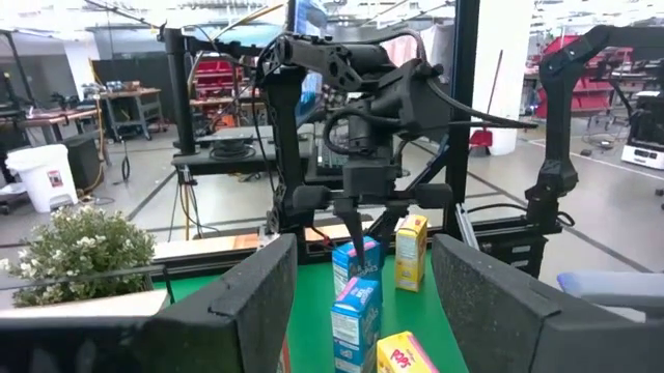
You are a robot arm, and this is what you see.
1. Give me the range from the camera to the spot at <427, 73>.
About 36.1 centimetres
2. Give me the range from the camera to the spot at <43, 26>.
About 418.8 centimetres
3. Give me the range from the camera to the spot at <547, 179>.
About 75.6 centimetres
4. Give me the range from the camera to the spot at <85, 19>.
About 438.2 centimetres
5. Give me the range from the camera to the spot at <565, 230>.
About 266.3 centimetres
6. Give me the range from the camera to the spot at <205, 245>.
About 81.0 centimetres
